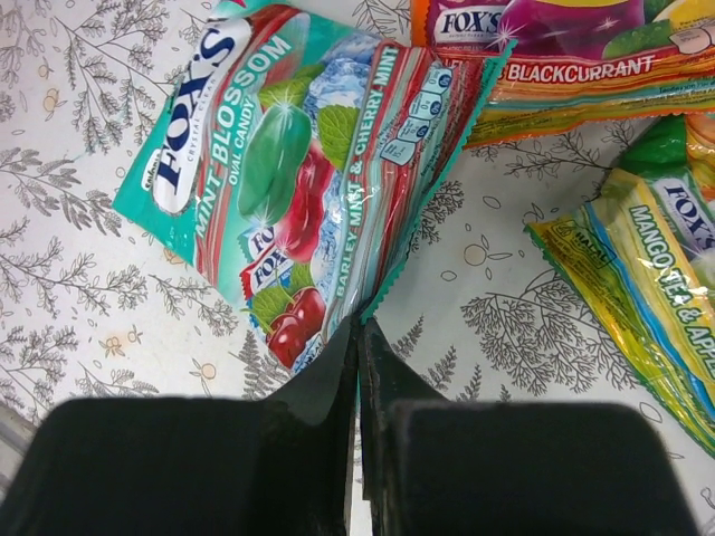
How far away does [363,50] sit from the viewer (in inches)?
6.15

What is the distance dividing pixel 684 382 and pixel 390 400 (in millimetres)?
115

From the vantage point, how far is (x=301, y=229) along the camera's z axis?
16.2 cm

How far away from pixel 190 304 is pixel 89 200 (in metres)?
0.090

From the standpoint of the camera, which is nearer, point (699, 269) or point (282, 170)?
point (699, 269)

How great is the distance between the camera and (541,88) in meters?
0.139

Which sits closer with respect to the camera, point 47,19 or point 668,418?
point 668,418

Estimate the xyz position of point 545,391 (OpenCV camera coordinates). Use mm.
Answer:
(73, 47, 173)

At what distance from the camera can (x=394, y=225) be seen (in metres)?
0.143

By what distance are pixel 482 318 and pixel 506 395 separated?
3.3 cm

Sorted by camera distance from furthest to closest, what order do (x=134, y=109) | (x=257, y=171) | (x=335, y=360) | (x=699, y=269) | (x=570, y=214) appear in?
(x=134, y=109)
(x=257, y=171)
(x=570, y=214)
(x=699, y=269)
(x=335, y=360)

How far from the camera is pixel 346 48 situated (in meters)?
0.161

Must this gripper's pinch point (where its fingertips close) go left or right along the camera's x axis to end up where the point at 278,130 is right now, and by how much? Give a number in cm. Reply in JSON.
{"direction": "left", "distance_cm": 3.0}

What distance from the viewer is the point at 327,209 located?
15.4 centimetres

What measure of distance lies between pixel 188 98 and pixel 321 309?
0.366 ft

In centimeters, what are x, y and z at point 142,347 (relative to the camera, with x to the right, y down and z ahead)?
(-11.8, 4.0, 23.5)

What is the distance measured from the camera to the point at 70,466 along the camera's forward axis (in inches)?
1.24

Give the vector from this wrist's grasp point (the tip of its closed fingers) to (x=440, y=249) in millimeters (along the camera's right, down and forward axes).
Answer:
(34, -29, 36)

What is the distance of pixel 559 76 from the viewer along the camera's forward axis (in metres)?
0.138

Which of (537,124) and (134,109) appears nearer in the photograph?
(537,124)

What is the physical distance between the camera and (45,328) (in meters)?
0.257

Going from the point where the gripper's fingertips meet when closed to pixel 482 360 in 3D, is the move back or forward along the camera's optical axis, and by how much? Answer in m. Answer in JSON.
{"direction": "forward", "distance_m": 0.031}

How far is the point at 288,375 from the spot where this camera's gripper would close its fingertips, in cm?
7.4

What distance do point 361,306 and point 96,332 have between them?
17.9 cm

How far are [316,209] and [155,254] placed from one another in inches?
4.71

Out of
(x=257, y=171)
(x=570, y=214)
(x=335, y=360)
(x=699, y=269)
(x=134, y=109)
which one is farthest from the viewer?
(x=134, y=109)

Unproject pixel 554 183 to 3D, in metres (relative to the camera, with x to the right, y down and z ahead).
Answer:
(0.076, -0.035, 0.171)
